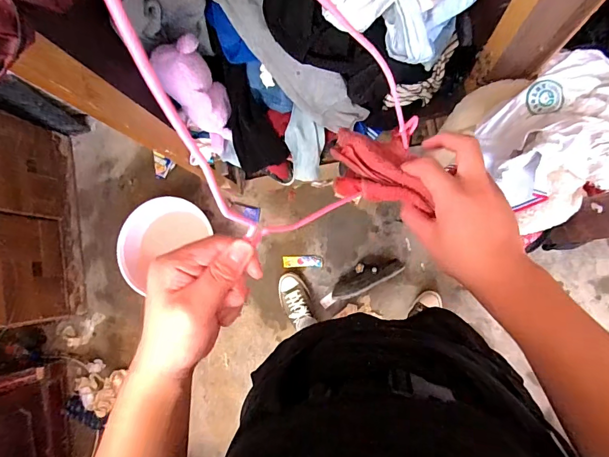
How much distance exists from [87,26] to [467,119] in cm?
67.3

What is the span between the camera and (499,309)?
356 millimetres

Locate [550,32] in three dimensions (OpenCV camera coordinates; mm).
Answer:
(351, -280, 563)

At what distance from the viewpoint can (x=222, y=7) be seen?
32.88 inches

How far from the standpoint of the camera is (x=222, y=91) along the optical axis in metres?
0.961

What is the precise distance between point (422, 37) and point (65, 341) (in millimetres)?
1636

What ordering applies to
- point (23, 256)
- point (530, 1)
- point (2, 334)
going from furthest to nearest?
point (2, 334) → point (23, 256) → point (530, 1)

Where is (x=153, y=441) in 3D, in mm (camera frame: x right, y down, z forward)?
(-130, 183, 340)

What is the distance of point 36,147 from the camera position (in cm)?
147.2

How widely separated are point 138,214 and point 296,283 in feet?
2.030

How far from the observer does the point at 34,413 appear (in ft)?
4.617

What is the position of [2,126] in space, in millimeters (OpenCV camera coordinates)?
(-1043, -353, 1361)

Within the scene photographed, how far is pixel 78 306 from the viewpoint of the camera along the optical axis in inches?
61.20

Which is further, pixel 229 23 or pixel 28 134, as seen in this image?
pixel 28 134

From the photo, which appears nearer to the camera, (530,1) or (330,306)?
(530,1)

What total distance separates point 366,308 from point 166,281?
1172 mm

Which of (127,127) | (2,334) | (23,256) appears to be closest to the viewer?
(127,127)

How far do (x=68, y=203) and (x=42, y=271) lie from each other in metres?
0.290

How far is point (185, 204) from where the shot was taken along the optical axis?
1437 mm

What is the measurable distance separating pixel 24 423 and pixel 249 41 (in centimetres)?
147.0

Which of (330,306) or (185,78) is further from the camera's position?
(330,306)

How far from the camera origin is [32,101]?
4.706 ft

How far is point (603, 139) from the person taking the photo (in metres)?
0.604
